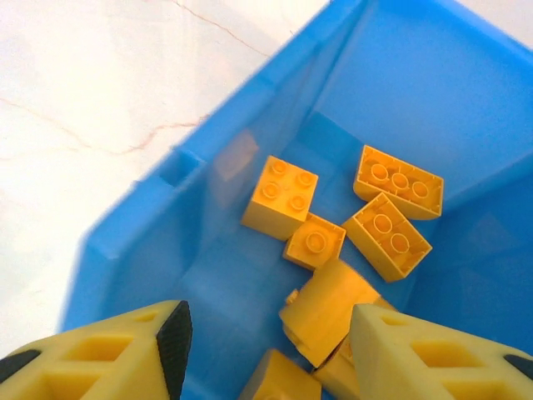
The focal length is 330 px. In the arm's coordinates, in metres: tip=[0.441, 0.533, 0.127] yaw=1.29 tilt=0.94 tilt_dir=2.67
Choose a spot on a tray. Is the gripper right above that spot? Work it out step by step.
Tray: at (400, 67)
Where the gripper would land: (223, 336)
Gap right in the image ≈ 0.090 m
Gap up in the image ≈ 0.152 m
Image right, in the arm's axes = (cos(yaw), sin(yaw)) = (cos(1.29), sin(1.29)) = (0.277, 0.961)
Image up, in the arm's axes = (-sin(yaw), cos(yaw)) = (-0.961, 0.277)
Move = gap right × image right + gap up × image up = 0.090 × (0.277, 0.961) + 0.152 × (-0.961, 0.277) = (-0.121, 0.129) m
New position = tip + move = (0.441, 0.533) + (-0.121, 0.129) = (0.320, 0.662) m
Length of the move = √((-0.121)² + 0.129²) = 0.177 m
Lined up (within 0.02 m)? 0.177 ≥ 0.02, so no
